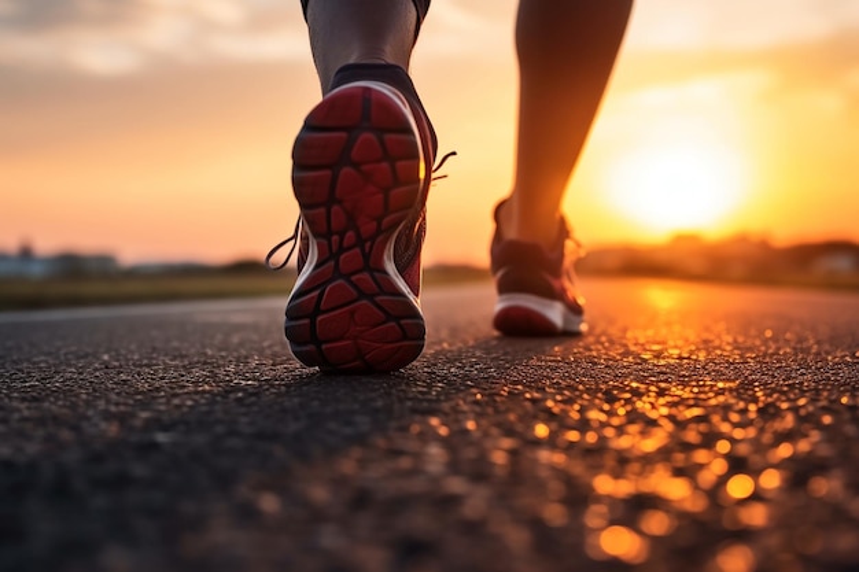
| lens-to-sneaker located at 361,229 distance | 1.24 meters |
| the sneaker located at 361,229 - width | 0.10 meters |
